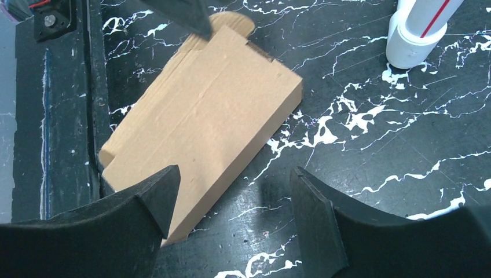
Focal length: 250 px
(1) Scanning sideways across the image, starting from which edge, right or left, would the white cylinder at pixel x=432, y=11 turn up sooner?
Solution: right
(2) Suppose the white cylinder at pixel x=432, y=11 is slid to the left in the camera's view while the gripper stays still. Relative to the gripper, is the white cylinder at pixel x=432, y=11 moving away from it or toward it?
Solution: toward it
